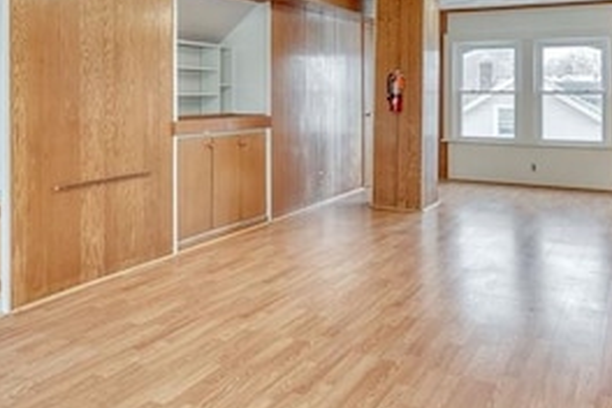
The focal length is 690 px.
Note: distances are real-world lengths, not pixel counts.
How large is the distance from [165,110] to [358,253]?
2.04 m

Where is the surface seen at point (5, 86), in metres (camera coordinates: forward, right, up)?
(3.90, -1.83, 0.70)

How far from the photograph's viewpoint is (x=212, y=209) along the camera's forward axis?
21.1ft

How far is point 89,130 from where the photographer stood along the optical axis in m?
4.65

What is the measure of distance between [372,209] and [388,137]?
86cm

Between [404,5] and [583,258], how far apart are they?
3.43 meters

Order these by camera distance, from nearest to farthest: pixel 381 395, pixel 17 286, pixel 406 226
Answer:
pixel 381 395 → pixel 17 286 → pixel 406 226

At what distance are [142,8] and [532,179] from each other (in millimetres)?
7321

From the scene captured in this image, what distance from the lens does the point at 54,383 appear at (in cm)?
327

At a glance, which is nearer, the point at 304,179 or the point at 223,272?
the point at 223,272

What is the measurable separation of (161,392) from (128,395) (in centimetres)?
15

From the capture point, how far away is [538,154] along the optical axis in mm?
10806

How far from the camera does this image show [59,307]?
4.35m

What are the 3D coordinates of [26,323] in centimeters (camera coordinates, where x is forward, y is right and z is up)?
(402, -167, -72)

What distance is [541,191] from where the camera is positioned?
10505mm

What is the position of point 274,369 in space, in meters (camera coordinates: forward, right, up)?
(3.65, -0.19, -0.80)

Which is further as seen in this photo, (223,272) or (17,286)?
(223,272)

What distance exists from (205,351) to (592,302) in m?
2.69

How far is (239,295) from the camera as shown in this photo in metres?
4.83

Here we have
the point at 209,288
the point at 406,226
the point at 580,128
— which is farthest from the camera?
the point at 580,128

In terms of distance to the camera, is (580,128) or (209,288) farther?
(580,128)

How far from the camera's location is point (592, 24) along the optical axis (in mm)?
10431

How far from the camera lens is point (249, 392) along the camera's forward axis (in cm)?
336
